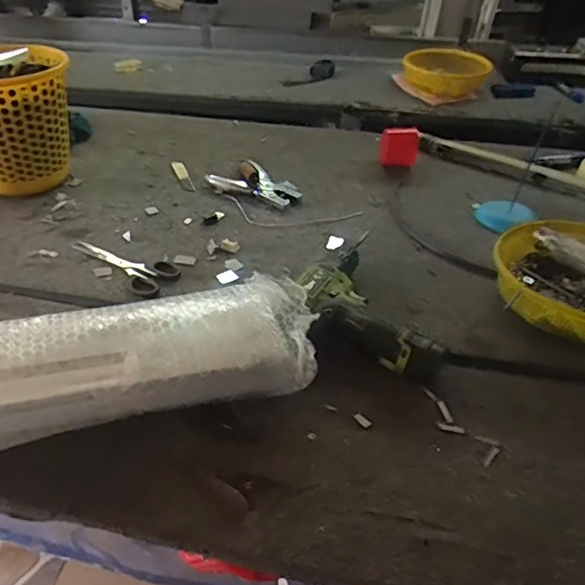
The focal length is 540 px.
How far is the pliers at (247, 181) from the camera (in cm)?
88.9
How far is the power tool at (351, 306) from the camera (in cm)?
64.8
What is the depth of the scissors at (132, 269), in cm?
74.4
